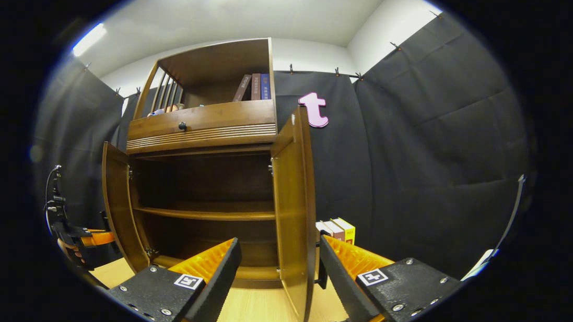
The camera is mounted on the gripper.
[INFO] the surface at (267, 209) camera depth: 582 mm
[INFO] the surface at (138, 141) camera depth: 430 mm
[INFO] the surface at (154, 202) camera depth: 574 mm
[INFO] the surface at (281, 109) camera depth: 1103 mm
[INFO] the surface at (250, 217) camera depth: 476 mm
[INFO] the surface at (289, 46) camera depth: 1828 mm
